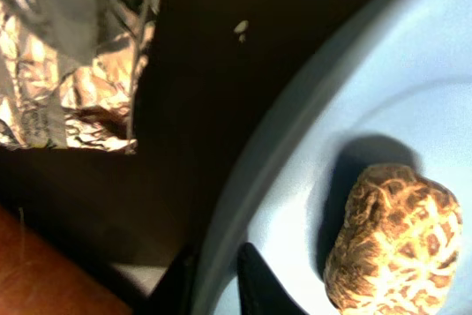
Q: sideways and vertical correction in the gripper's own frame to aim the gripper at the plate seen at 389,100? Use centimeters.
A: Right: 5.2 cm, up: 5.0 cm.
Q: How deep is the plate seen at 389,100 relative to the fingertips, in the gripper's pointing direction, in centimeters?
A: About 1.4 cm.
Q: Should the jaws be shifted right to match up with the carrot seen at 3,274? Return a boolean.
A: False
